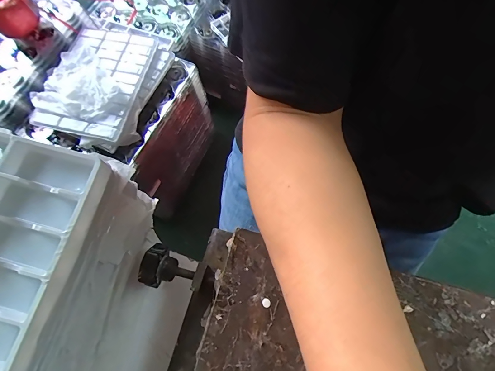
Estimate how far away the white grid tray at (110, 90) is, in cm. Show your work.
Opposite edges: (136, 30), (86, 148)
Actual size ≈ 31.6 cm
Apparent size = √((136 − 86)² + (148 − 30)²) = 128 px
Focal length ≈ 290 px
Distance from the camera = focal length × actual size / apparent size = 290 × 31.6 / 128 = 71.6 cm
